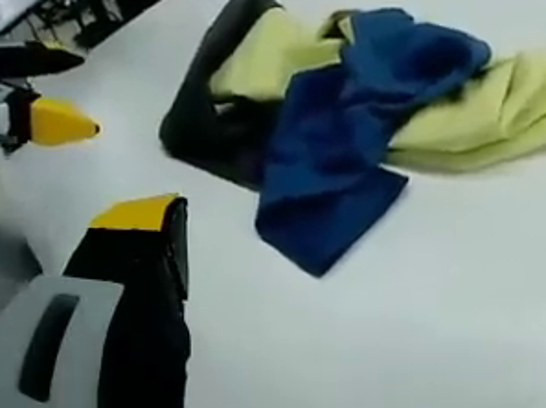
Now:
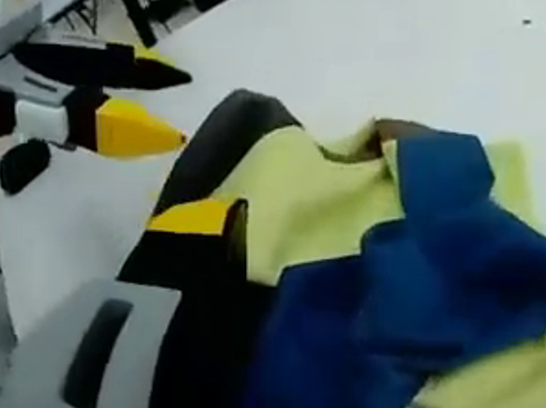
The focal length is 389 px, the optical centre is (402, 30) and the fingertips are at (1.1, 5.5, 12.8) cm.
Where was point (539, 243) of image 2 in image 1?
[452, 33]
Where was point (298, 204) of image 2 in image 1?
[291, 48]
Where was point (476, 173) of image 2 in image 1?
[404, 20]
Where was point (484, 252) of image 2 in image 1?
[414, 43]
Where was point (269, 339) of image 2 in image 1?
[275, 141]
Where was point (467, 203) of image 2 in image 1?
[400, 26]
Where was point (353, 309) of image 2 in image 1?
[338, 91]
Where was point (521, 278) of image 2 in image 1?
[440, 54]
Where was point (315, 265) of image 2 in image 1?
[309, 73]
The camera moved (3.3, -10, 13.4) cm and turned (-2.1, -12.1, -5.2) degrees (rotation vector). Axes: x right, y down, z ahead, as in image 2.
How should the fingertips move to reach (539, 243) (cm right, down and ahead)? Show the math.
In image 1: (452, 33)
Lens distortion: too large to triangulate
Estimated depth ≈ 14.9 cm
Right of the camera ≈ 6.2 cm
Down from the camera ≈ 9.6 cm
Offset = (right, down, depth) − fingertips = (6.2, 9.6, 14.9) − (1.1, 5.5, 12.8) = (5.1, 4.1, 2.1) cm
Between the fingers? no
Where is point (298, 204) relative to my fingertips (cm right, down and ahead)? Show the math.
In image 1: (291, 48)
Lens distortion: too large to triangulate
Estimated depth ≈ 19.7 cm
Right of the camera ≈ -5.8 cm
Down from the camera ≈ 9.8 cm
Offset = (right, down, depth) − fingertips = (-5.8, 9.8, 19.7) − (1.1, 5.5, 12.8) = (-6.9, 4.3, 6.9) cm
Between the fingers? no
